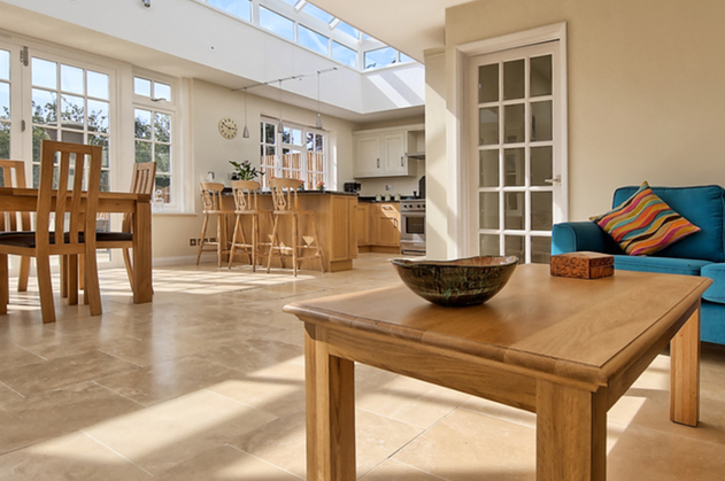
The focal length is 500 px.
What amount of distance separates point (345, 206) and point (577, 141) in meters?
2.82

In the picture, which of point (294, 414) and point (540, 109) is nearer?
point (294, 414)

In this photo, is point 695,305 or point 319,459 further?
point 695,305

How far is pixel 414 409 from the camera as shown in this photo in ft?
5.60

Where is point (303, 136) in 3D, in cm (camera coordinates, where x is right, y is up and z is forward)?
(-95, 175, 818)

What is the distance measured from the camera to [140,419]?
1.64 metres

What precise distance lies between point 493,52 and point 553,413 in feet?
12.3

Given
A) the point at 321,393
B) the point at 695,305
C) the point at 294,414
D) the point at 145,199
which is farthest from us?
the point at 145,199

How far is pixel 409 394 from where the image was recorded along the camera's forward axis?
1.84m

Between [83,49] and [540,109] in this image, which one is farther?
[83,49]

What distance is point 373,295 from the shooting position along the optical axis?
3.63 ft

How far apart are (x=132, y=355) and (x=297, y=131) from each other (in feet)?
20.3

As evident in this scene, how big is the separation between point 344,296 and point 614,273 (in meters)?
0.86

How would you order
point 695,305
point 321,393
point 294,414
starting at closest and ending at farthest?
point 321,393, point 695,305, point 294,414

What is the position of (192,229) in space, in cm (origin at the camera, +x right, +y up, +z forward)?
(-212, 17, 645)

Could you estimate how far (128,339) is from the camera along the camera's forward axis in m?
2.58

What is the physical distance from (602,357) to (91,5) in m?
5.63

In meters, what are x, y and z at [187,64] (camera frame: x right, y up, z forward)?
(-2.04, 2.08, 5.82)

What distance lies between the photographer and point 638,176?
3117mm

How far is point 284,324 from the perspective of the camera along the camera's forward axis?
2.90 metres

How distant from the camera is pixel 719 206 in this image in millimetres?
2560

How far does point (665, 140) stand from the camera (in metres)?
3.00

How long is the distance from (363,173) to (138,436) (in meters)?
7.62
